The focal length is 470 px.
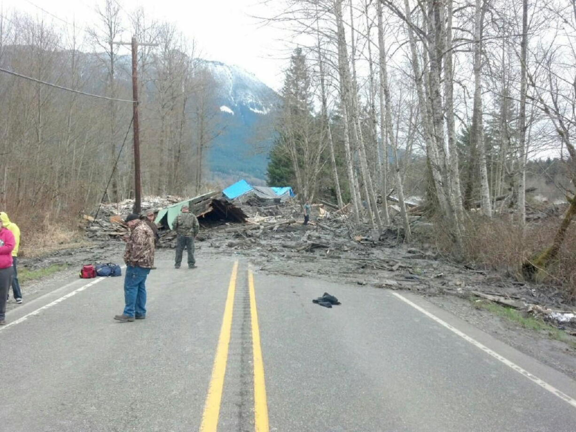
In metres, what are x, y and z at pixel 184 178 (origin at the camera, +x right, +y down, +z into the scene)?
(-12.87, -4.64, 58.62)

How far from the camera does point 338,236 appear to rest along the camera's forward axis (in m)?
24.0

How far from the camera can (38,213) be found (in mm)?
21531

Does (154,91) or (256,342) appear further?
(154,91)

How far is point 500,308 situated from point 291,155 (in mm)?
32760

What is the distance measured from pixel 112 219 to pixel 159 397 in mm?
23533

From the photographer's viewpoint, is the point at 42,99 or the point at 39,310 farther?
the point at 42,99

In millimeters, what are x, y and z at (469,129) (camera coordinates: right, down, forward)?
(9127, -4345, 23781)

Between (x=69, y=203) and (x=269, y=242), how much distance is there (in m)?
11.4

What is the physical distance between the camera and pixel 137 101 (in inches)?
936

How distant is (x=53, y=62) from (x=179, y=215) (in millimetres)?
18336

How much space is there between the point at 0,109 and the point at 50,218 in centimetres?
591

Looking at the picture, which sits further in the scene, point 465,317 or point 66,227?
point 66,227

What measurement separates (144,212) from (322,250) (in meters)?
13.5

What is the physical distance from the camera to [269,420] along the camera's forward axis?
3994 mm

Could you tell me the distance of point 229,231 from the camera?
25.2 metres

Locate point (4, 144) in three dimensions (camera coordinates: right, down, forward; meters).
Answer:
(-13.47, -3.39, 22.45)

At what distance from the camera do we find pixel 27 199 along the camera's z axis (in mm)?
21844

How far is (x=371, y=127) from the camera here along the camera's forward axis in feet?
88.2

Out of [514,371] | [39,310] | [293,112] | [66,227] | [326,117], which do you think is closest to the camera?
[514,371]

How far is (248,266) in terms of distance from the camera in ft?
46.9

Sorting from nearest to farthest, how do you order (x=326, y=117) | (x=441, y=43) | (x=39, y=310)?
1. (x=39, y=310)
2. (x=441, y=43)
3. (x=326, y=117)

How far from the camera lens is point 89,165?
36719 millimetres
